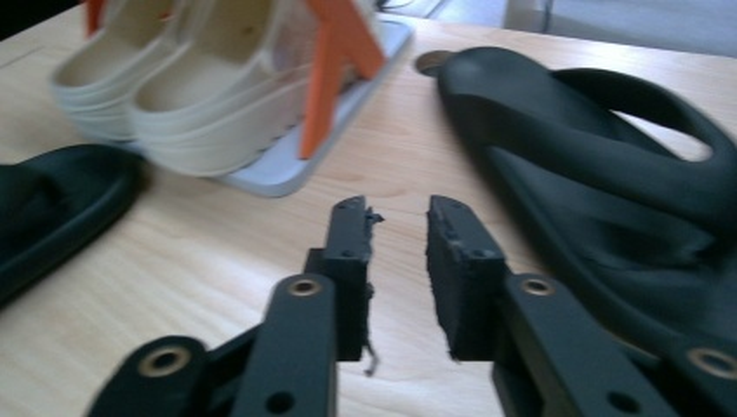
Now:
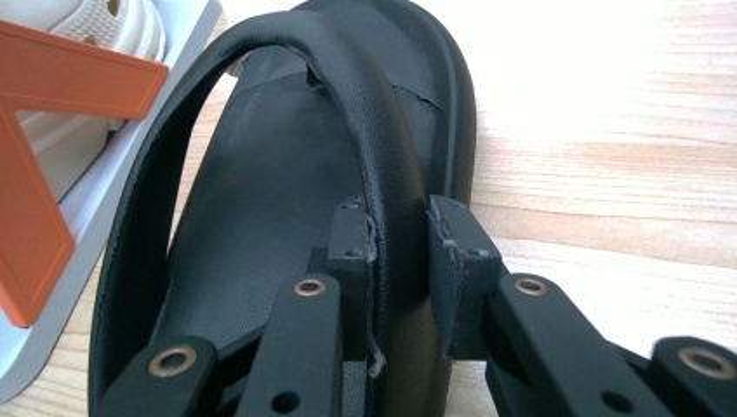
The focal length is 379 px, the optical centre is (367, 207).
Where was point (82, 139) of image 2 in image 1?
[340, 79]
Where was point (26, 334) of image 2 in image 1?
[300, 164]
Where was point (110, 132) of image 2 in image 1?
[347, 82]
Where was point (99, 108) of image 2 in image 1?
[363, 63]
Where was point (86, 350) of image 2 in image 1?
[327, 184]
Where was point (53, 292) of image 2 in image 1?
[318, 148]
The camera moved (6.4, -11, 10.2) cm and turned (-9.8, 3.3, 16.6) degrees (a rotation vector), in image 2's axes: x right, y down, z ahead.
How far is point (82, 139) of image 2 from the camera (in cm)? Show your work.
Match in image 1: (340, 79)
Lens distortion: small
With the camera's turn undone = (340, 79) rotated by (9.8, -3.3, -16.6) degrees = (267, 19)
Shift in x = 267 - 82 = 185 px
Pixels from centre = 267 - 367 = -100 px
Depth = (focal length * move right - pixels from centre * move ahead) / shift = (379 * 6.4 - (-100) * 10.2) / 185 = (2425.6 - (-1020)) / 185 = 3445.6 / 185 = 18.6 cm
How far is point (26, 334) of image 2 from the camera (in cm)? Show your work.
Match in image 1: (300, 164)
Lens distortion: small
With the camera's turn undone = (300, 164) rotated by (9.8, -3.3, -16.6) degrees = (256, 122)
Shift in x = 256 - 26 = 230 px
Pixels from centre = 256 - 367 = -111 px
Depth = (focal length * move right - pixels from centre * move ahead) / shift = (379 * 6.4 - (-111) * 10.2) / 230 = (2425.6 - (-1132.2)) / 230 = 3557.8 / 230 = 15.5 cm
